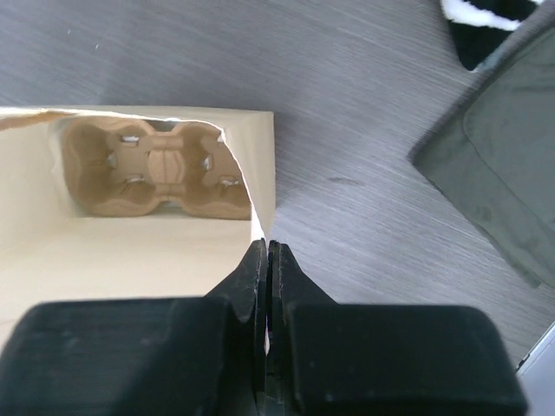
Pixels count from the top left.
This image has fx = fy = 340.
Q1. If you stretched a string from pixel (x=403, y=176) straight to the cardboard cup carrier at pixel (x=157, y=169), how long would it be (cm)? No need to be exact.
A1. approx. 25 cm

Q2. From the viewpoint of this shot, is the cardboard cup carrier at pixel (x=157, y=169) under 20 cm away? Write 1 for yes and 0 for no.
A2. 0

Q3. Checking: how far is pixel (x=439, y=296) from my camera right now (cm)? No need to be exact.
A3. approx. 39 cm

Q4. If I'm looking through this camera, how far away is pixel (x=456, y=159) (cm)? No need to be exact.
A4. approx. 32 cm

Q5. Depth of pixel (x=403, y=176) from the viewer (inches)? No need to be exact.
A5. approx. 14 in

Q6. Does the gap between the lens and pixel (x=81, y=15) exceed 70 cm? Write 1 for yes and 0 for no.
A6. 0

